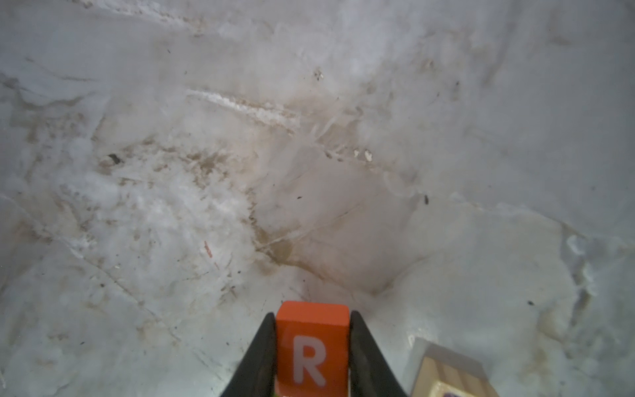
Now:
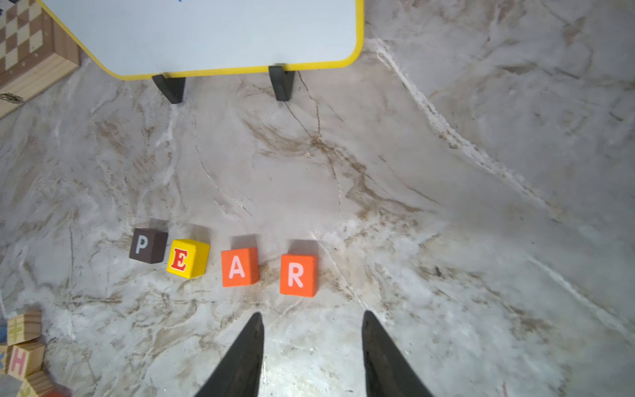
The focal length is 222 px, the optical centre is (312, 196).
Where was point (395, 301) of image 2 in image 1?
[90, 217]
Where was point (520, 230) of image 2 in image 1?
[172, 64]
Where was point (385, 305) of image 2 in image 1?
[83, 228]
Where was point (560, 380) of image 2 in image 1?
[248, 207]
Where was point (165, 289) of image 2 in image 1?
out of view
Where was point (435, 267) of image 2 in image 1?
[112, 155]
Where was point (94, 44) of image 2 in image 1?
out of view
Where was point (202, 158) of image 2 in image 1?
out of view
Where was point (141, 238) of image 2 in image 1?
out of view
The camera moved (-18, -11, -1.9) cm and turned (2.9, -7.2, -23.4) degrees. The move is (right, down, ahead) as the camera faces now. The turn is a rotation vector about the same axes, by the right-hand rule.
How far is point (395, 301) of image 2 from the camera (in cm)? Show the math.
Same point in image 1: (90, 217)
Lens distortion: small, but non-square pixels can throw off triangulation
Estimated depth ≈ 17.3 cm
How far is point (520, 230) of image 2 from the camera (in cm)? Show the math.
Same point in image 1: (172, 64)
Lens distortion: small, but non-square pixels can throw off triangulation
Estimated depth ≈ 15.8 cm
